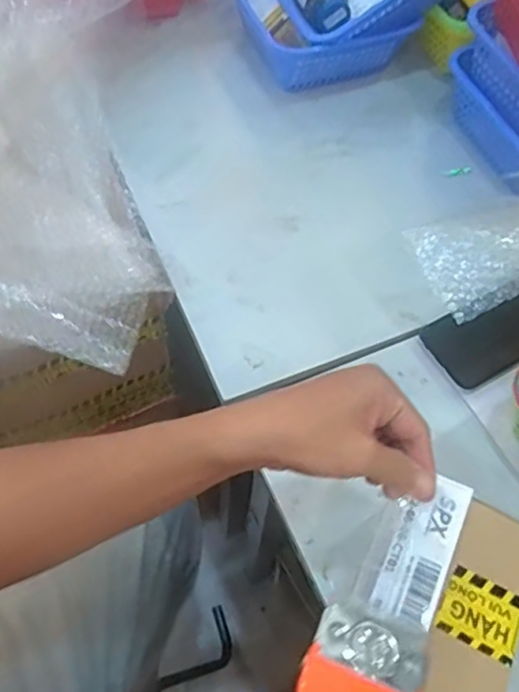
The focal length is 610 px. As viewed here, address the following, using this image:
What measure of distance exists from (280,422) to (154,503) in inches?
3.75

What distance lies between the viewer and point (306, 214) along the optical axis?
29.23 inches

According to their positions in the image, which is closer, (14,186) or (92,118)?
(14,186)

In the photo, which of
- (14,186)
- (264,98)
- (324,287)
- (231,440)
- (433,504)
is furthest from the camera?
(264,98)

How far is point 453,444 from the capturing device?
592 millimetres

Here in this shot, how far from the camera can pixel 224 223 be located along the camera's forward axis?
2.390ft

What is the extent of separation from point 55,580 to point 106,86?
59.7 centimetres

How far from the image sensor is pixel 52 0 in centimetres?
73.2

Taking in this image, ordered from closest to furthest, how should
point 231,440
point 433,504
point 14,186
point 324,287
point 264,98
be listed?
point 231,440, point 433,504, point 14,186, point 324,287, point 264,98

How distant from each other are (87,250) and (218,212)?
184 millimetres

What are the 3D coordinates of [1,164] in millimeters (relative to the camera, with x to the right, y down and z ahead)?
(-261, -184, 616)

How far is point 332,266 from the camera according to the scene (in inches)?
27.83

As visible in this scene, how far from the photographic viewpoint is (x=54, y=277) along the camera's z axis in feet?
2.029

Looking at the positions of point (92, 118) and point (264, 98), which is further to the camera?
point (264, 98)

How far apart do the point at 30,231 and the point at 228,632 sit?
33.66 inches

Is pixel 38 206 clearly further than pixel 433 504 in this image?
Yes

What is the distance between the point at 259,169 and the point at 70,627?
55.7 cm

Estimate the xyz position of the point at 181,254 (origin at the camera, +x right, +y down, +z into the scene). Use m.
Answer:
(-0.087, -0.102, 0.679)

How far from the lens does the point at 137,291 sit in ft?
2.053

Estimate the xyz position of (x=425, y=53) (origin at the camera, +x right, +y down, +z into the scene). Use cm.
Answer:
(24.1, -42.6, 88.5)

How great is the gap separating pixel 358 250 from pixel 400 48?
0.367 meters

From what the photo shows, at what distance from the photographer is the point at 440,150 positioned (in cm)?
79.6

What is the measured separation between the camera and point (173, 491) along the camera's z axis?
379 millimetres
